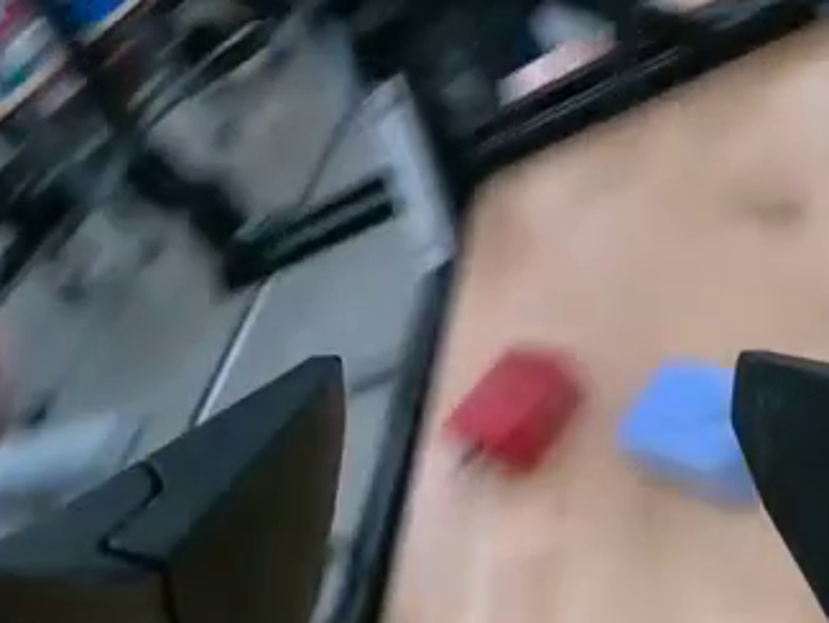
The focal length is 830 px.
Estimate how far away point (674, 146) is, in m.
0.557
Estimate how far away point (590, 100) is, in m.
0.647
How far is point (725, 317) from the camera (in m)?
0.409
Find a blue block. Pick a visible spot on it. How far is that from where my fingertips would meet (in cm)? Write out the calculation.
Where the fingertips would meet: at (552, 391), depth: about 10.9 cm
Blue block: at (674, 435), depth: about 33.3 cm
Forward = object depth - fingertip depth = 33.3 - 10.9 = 22.4 cm
Right of the fingertips: about 7.1 cm
Down from the fingertips: about 5.6 cm
Distance = sqrt(forward^2 + right^2 + down^2) = sqrt(22.4^2 + 7.1^2 + 5.6^2) = 24.2 cm
